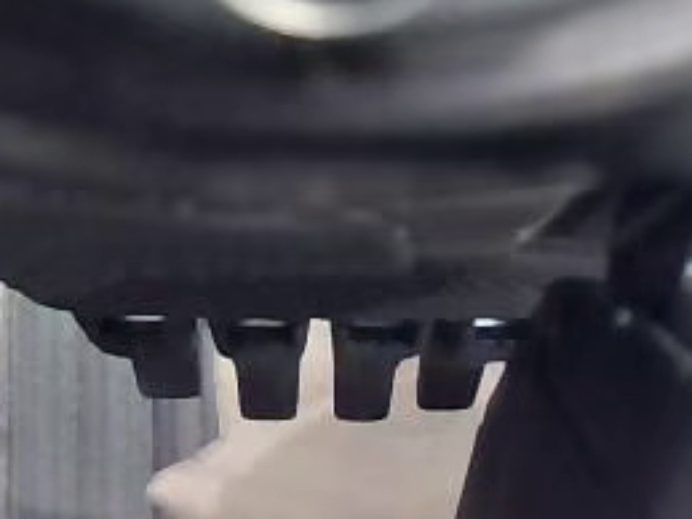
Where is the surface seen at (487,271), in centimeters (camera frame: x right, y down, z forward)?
(1.2, 0.1, 7.0)

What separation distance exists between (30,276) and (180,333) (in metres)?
0.029

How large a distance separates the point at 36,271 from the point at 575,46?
0.050m

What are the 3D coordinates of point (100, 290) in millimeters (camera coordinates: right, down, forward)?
(-24, 3, 80)

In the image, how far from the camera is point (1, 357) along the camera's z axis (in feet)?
1.890

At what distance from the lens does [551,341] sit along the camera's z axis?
6.4cm

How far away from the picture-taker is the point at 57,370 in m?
0.591

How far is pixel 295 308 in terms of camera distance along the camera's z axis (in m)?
0.084

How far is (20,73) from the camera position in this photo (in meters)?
0.052

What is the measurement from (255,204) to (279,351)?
0.053 metres

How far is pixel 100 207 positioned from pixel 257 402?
65 mm

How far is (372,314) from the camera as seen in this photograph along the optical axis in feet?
0.281

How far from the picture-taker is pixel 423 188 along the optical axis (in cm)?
5.8

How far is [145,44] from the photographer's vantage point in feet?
0.168

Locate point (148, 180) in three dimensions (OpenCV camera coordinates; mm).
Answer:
(-14, -5, 58)

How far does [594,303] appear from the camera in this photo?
62 mm

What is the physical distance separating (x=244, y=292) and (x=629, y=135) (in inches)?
1.53
